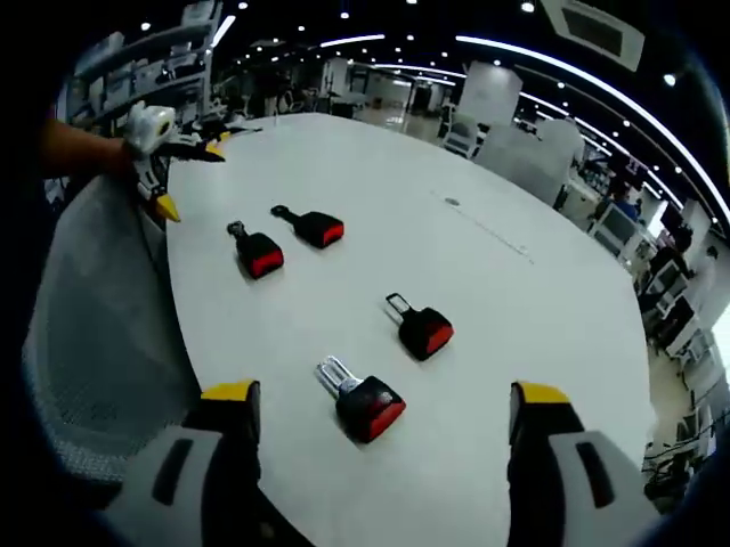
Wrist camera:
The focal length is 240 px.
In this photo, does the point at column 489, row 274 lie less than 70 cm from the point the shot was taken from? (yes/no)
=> Yes.
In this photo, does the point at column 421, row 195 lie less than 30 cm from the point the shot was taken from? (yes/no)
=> No.
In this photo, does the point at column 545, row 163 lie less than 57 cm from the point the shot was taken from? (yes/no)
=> No.
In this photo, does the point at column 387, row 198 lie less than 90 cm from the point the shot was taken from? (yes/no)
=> Yes.
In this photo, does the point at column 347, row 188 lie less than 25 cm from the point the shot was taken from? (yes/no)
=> No.
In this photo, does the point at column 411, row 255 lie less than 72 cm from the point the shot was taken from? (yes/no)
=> Yes.
